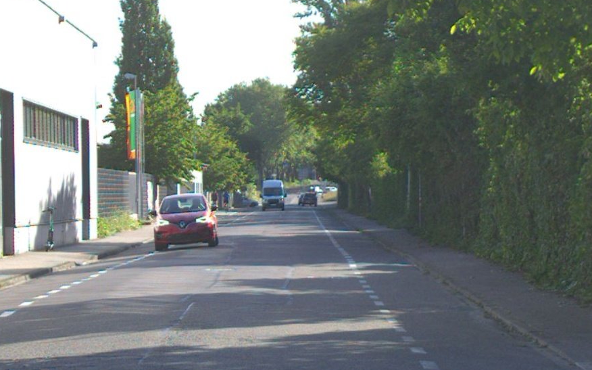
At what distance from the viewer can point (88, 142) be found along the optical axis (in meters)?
76.8

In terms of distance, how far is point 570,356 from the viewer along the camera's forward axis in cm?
2402

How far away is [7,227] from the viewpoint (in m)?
55.2

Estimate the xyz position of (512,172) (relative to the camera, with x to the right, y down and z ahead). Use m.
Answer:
(4.85, -0.28, 52.19)

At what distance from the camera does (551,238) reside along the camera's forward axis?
4317 cm

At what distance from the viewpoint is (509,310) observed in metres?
32.3

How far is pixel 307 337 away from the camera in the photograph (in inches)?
1000

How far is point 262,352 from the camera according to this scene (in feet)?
73.7

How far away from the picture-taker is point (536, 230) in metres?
46.1

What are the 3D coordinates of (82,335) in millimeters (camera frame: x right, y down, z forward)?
(-2409, 1681, 25981)

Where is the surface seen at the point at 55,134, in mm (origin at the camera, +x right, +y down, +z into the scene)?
(-6982, -1463, 67066)

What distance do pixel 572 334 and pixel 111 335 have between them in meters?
5.32

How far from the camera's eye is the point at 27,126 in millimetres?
61074
